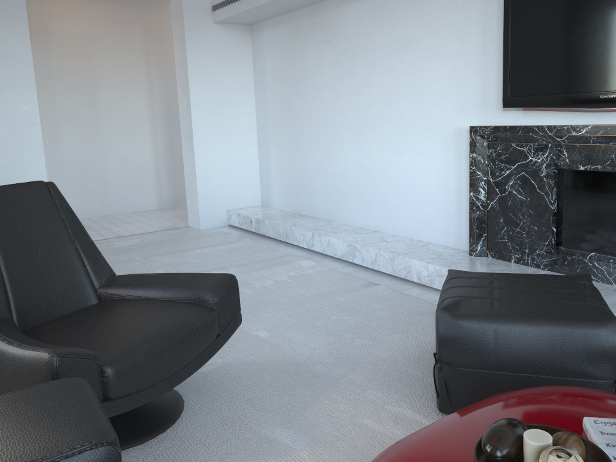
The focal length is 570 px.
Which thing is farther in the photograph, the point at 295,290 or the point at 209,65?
the point at 209,65

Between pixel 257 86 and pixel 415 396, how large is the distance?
3.99 metres

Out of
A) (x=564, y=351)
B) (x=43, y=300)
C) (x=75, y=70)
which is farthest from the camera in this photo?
(x=75, y=70)

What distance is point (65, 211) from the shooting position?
2.21 metres

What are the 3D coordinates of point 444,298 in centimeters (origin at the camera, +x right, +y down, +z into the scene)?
(48, 24, 202)

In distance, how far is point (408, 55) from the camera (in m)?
3.67

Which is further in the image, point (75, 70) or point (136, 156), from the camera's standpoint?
point (136, 156)

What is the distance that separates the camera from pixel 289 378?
225 centimetres

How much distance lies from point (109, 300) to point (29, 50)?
307 centimetres

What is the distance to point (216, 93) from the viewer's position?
526 centimetres

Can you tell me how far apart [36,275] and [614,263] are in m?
2.55

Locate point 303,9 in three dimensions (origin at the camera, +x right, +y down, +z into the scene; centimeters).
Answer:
(-4, -181, 459)

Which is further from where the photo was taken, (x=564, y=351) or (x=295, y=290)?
(x=295, y=290)

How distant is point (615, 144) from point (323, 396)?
1.77m

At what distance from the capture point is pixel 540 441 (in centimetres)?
103

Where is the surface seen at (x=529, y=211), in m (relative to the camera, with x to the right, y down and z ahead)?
(1.20, -0.10, 3.04)

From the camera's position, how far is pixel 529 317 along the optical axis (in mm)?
1794

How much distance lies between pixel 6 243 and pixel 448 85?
8.41 feet

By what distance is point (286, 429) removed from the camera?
1878mm

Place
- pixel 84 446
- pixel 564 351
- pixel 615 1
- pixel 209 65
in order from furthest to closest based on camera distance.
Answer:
pixel 209 65
pixel 615 1
pixel 564 351
pixel 84 446

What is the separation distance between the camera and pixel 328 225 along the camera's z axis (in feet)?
14.7

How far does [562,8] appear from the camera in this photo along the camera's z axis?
2.62 metres

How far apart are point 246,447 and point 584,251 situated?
6.57 feet
